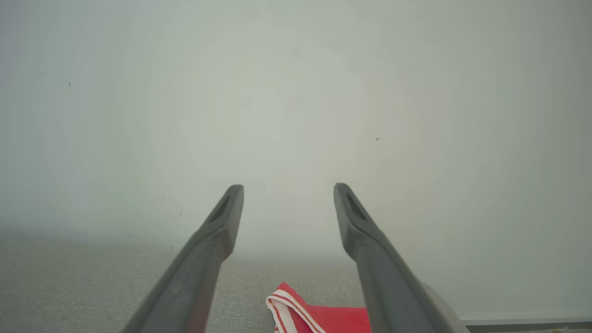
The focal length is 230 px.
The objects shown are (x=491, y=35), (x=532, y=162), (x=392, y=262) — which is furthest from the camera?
(x=532, y=162)

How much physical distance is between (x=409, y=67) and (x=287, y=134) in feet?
0.78

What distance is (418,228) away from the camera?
490 millimetres

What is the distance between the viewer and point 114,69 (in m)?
0.37

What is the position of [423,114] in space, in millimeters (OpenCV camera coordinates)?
(227, -125, 411)

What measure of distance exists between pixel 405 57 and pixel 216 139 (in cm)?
35.7

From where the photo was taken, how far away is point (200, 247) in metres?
0.07

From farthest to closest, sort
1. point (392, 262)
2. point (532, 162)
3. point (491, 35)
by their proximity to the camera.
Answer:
point (532, 162) > point (491, 35) > point (392, 262)

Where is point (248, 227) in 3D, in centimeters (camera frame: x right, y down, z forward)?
(-10.4, 9.2, 47.8)

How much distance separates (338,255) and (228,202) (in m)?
0.46

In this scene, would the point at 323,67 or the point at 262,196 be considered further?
the point at 262,196

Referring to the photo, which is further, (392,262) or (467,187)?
(467,187)

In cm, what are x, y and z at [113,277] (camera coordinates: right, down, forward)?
(-25.3, 12.8, 30.0)

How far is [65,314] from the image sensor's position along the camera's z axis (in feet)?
0.78

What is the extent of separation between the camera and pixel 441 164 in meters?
0.44

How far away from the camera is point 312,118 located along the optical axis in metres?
0.41

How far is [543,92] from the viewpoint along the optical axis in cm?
40.2

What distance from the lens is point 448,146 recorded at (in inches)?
17.00

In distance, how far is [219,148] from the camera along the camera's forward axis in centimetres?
42.2

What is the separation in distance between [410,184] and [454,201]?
0.11 metres

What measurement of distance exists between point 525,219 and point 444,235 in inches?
7.54

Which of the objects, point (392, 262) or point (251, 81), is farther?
point (251, 81)

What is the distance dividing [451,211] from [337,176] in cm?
26.1
